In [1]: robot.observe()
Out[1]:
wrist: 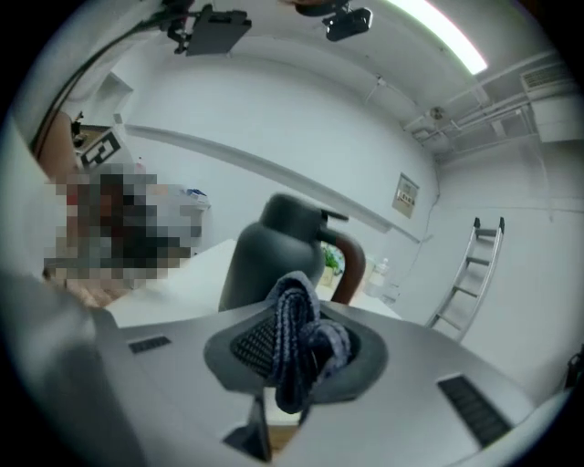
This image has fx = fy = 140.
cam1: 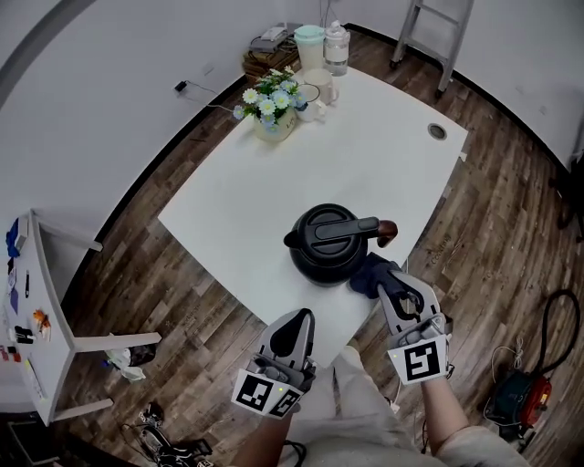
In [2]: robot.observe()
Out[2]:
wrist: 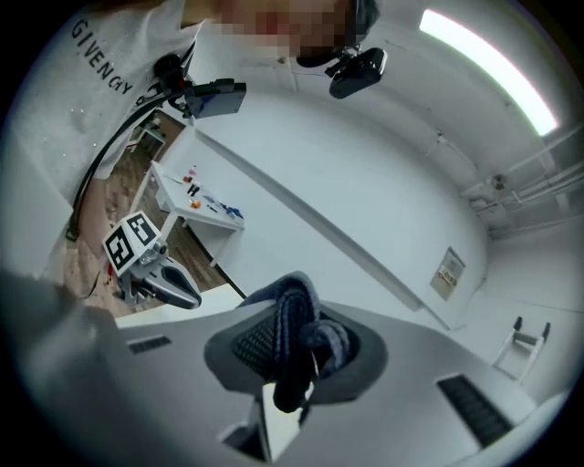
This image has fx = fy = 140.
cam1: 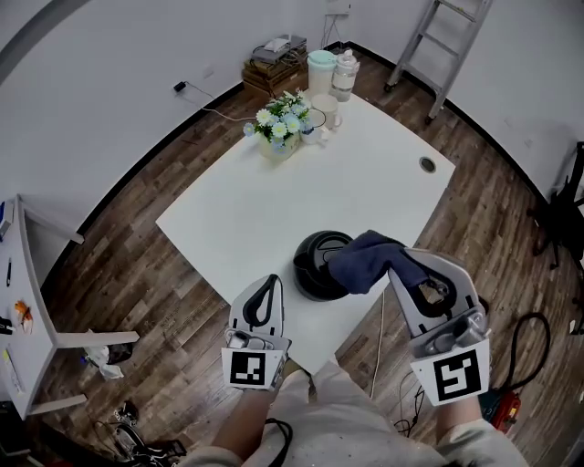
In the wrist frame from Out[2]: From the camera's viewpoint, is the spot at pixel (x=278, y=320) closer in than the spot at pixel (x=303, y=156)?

Yes

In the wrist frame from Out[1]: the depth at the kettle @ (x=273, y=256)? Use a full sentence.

Seen from the camera, the kettle @ (x=273, y=256) lies at a depth of 14.8 cm.

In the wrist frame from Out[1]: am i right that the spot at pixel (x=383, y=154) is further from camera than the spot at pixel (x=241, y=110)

Yes

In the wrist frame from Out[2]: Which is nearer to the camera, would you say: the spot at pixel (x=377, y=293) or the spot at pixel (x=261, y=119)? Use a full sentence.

Between the spot at pixel (x=377, y=293) and the spot at pixel (x=261, y=119), the one more in the foreground is the spot at pixel (x=377, y=293).

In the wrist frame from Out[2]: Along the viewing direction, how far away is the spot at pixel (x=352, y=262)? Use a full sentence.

From the lens, the spot at pixel (x=352, y=262) is about 149.0 cm away.

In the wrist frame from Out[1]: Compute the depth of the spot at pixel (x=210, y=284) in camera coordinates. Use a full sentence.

From the look of it, the spot at pixel (x=210, y=284) is 25.7 cm from the camera.

